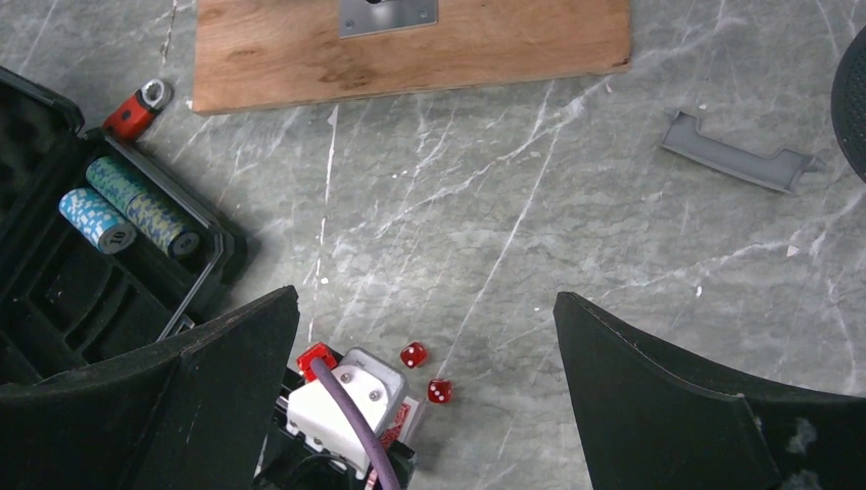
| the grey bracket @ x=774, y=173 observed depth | 13.6 inches. |
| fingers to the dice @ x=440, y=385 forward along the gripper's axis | 2.8 inches. |
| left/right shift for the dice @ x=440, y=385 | Right by 0.2 inches. |
